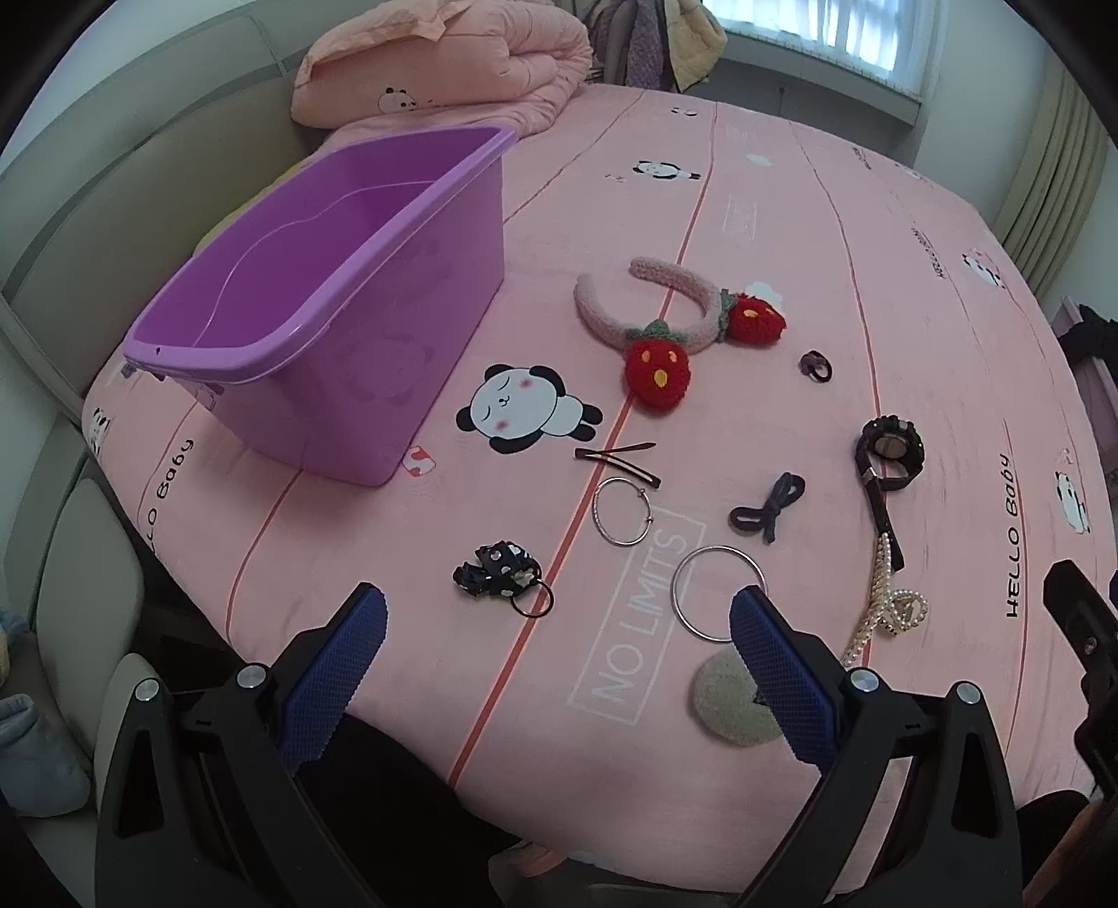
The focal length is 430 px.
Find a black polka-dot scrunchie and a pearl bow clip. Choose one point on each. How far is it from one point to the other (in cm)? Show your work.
Black polka-dot scrunchie: at (499, 577), depth ≈ 26.9 cm
Pearl bow clip: at (888, 607), depth ≈ 25.2 cm
Difference across the image ≈ 30.1 cm
Depth difference = 26.9 − 25.2 = 1.7 cm
Total distance = √(difference across the image² + depth difference²) = √(30.1² + 1.7²) = 30.1 cm
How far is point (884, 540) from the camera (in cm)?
26.9
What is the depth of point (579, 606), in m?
0.280
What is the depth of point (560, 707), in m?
0.244
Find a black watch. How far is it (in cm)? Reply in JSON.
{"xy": [888, 455], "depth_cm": 31.5}
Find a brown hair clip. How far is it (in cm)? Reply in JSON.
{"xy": [618, 462], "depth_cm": 33.4}
